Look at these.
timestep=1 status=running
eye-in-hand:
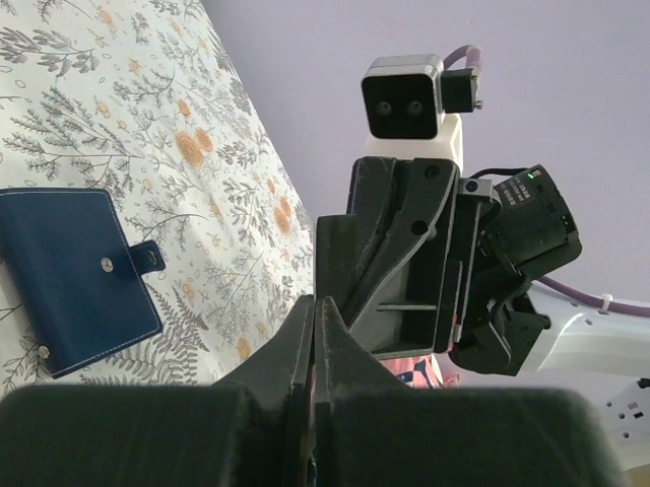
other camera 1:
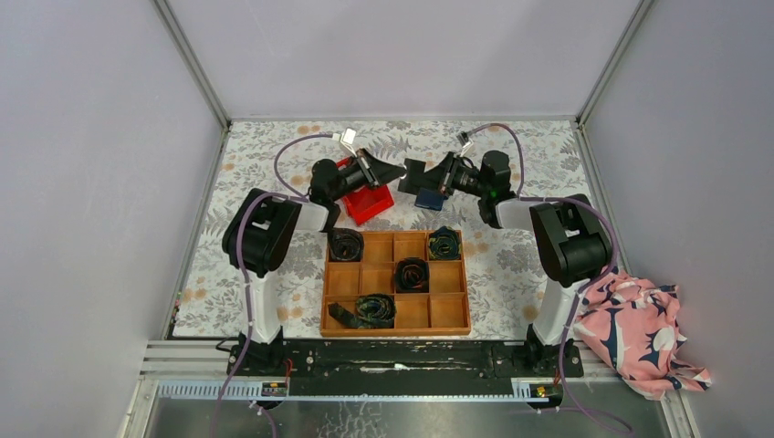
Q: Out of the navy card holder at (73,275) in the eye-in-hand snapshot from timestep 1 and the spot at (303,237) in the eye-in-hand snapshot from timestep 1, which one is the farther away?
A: the spot at (303,237) in the eye-in-hand snapshot from timestep 1
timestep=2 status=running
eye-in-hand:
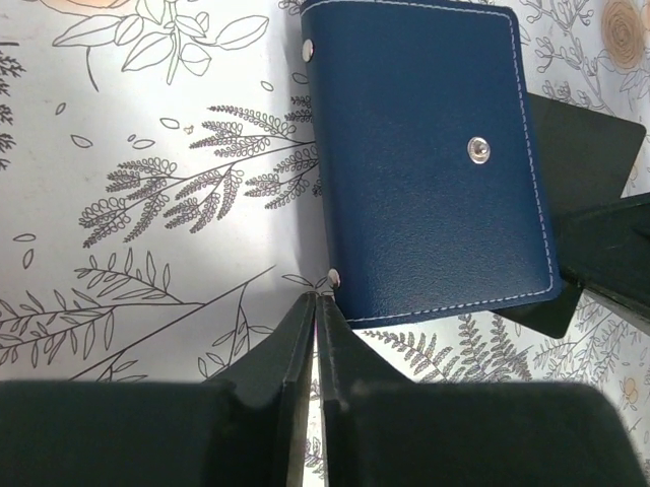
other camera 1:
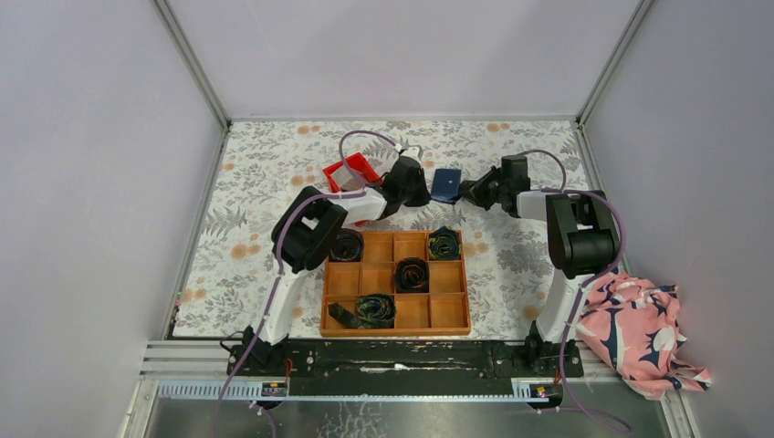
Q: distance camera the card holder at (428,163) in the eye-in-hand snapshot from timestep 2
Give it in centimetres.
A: 13.9 centimeters
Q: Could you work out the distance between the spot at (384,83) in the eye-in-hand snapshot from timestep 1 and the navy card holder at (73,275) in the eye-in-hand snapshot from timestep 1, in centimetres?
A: 20.5 centimeters
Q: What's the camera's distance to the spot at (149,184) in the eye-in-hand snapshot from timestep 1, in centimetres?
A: 36.9 centimeters
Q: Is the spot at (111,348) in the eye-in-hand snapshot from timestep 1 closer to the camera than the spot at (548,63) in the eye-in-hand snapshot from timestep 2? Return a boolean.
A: false
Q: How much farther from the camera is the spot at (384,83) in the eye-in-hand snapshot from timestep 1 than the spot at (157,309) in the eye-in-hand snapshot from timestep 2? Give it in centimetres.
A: 11.1 centimeters
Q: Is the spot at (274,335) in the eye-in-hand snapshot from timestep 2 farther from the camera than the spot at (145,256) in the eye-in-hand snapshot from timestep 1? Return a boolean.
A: false
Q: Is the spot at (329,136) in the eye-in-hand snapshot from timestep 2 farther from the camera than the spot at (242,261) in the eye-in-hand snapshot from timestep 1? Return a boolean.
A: false
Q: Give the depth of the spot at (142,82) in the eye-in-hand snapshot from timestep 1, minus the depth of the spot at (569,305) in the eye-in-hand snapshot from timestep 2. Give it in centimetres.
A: 26.3 centimeters
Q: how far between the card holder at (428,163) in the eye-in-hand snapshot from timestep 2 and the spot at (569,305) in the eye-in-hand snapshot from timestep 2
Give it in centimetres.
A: 7.4 centimeters
